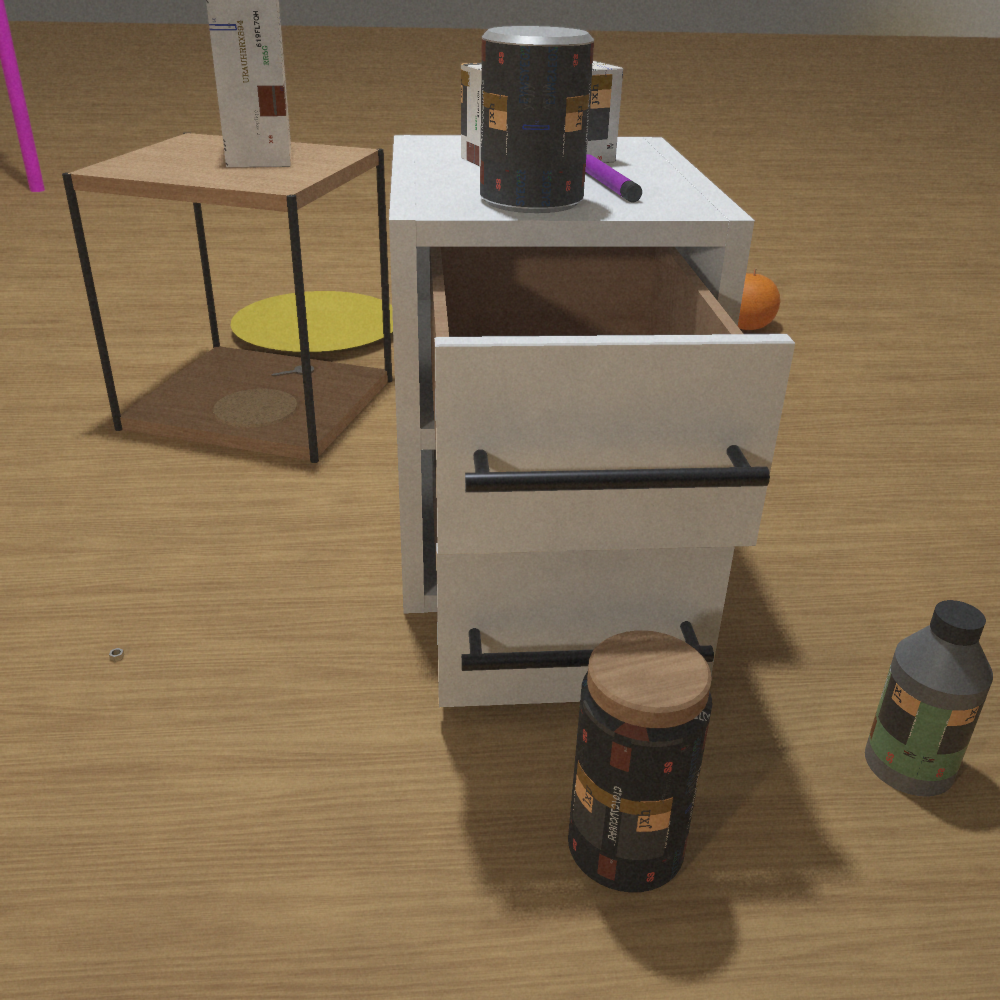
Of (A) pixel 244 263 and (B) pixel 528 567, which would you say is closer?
(B) pixel 528 567

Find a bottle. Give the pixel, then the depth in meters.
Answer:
(931, 702), 0.614 meters

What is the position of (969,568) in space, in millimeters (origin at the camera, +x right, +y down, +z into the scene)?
(431, 63, 885)

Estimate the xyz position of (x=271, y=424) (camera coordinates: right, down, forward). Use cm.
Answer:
(-25.3, -8.3, 106.5)

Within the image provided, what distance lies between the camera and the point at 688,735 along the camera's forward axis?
51.6 cm

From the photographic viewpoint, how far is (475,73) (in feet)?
2.463

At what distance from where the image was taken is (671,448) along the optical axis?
1.814ft

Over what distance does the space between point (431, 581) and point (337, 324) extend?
2.121ft

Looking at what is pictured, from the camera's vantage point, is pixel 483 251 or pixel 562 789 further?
pixel 483 251

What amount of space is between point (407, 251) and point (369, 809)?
372 millimetres

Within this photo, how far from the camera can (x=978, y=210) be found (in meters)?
1.999

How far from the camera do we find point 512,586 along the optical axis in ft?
2.089

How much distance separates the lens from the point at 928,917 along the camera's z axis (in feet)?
1.881

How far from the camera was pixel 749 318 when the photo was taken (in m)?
1.348

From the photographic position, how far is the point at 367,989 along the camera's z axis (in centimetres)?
52.7

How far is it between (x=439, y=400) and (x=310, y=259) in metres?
1.182

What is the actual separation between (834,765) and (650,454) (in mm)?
285

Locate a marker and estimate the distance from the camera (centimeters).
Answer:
[613, 179], 71.0 centimeters

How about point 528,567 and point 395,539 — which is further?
point 395,539
